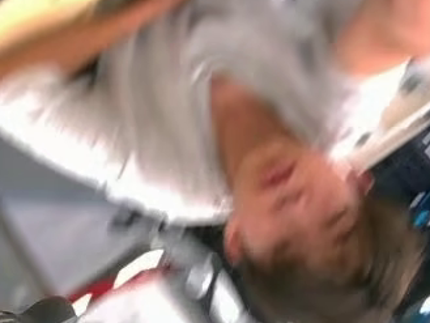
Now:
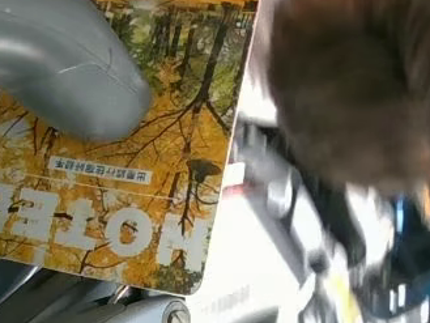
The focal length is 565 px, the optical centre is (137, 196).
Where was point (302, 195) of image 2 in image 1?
[222, 278]
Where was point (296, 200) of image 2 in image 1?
[215, 283]
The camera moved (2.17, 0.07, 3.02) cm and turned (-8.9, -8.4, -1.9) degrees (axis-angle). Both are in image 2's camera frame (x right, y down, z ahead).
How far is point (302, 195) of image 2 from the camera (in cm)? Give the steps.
In image 1: (222, 278)
Lens distortion: small
Corrected for the turn = (222, 278) rotated by (8.9, 8.4, 1.9) degrees = (307, 195)
Disparity in x = 307 - 302 = 5 px, too small to triangulate
Estimated depth ≈ 187.1 cm
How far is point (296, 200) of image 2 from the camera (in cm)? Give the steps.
In image 1: (215, 283)
Lens distortion: small
Corrected for the turn = (215, 283) rotated by (8.9, 8.4, 1.9) degrees = (299, 200)
Disparity in x = 299 - 296 = 3 px, too small to triangulate
Estimated depth ≈ 187.5 cm
